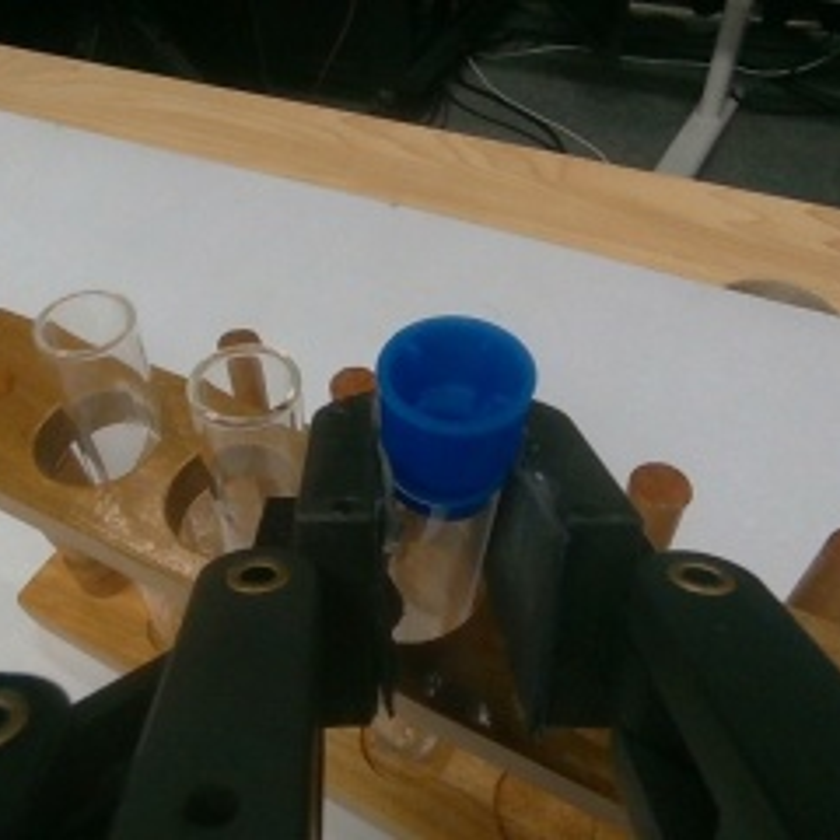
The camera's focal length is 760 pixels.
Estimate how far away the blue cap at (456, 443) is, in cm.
8.0
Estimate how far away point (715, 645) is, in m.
0.061
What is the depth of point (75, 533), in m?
0.121
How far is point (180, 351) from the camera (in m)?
0.271
